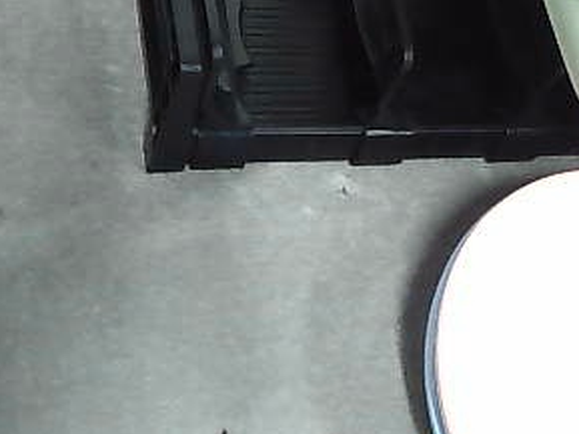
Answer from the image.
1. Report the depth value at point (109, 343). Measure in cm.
34.5
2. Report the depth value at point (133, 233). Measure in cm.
36.6
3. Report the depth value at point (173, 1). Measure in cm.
32.1
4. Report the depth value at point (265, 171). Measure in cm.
39.5
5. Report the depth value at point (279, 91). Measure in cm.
40.6
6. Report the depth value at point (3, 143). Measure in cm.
36.5
